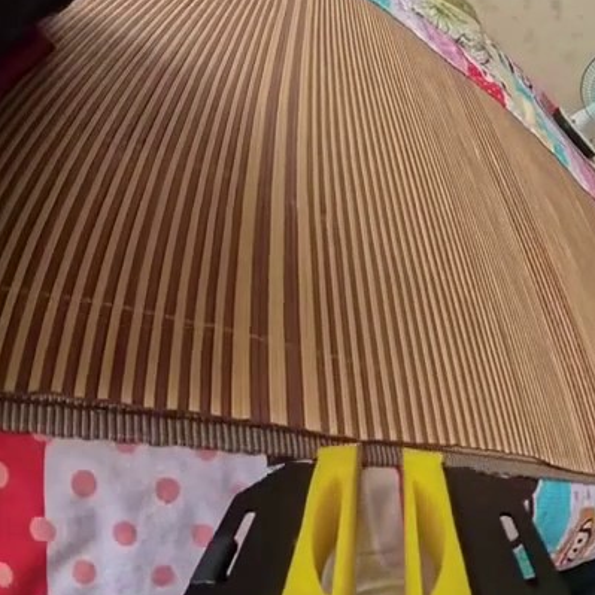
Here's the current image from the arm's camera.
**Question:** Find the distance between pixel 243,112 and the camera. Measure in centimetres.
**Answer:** That's 32.4 centimetres.

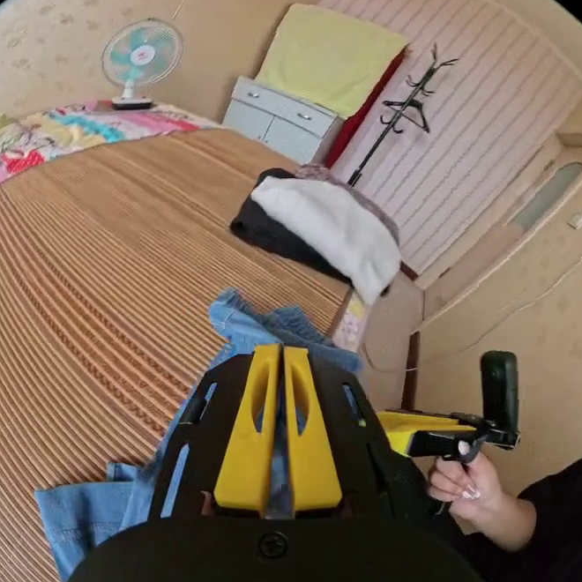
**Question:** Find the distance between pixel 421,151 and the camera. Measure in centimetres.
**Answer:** That's 205.2 centimetres.

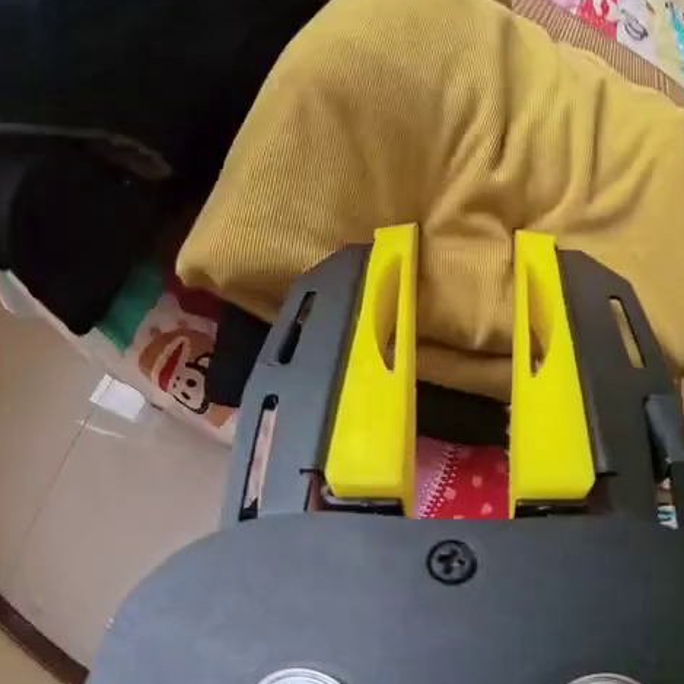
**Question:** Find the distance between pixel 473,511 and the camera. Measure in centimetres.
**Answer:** That's 30.9 centimetres.

